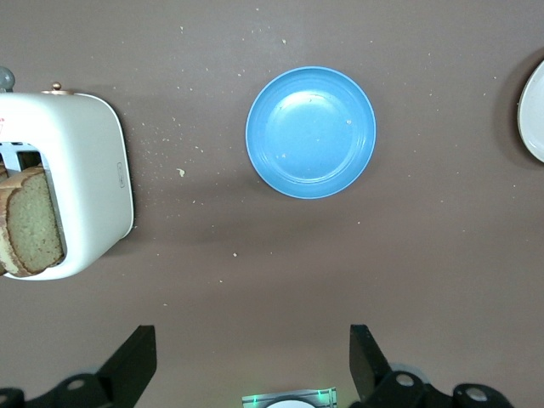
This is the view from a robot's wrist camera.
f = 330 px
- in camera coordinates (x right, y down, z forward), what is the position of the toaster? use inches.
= [-9.0, -3.3, 14.3]
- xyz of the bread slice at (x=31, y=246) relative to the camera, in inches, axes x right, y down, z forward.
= [-10.1, 1.6, 13.5]
